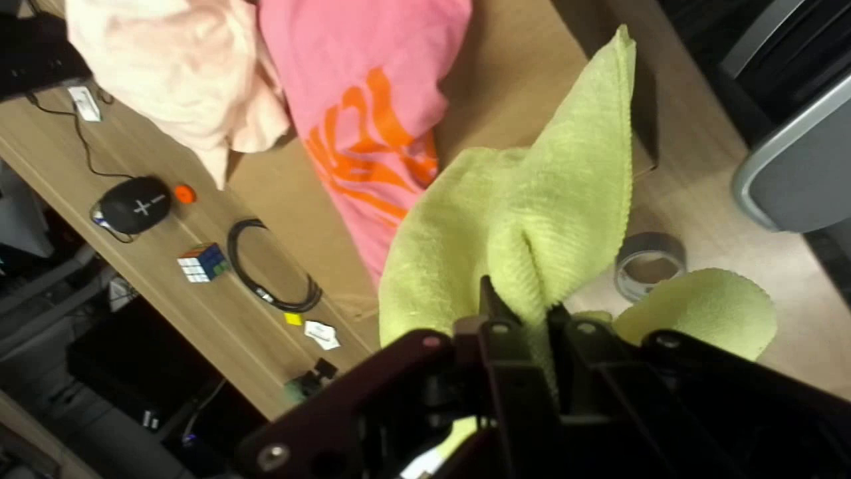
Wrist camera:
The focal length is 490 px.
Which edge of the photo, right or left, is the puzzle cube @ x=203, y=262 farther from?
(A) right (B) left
A
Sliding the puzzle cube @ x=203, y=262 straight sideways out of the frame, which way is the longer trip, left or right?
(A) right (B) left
A
